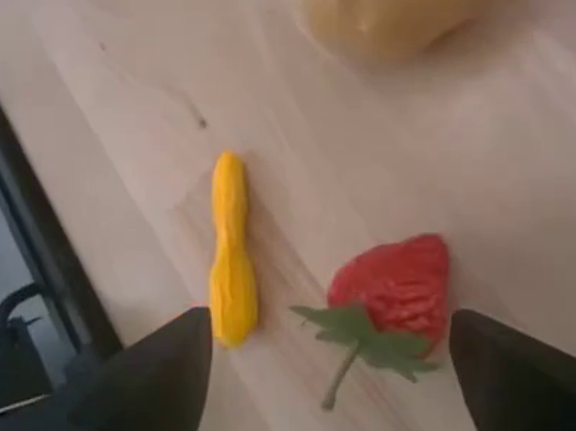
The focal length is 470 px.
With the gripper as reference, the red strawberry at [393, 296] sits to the right.
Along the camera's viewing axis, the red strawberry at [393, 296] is 5 inches out.
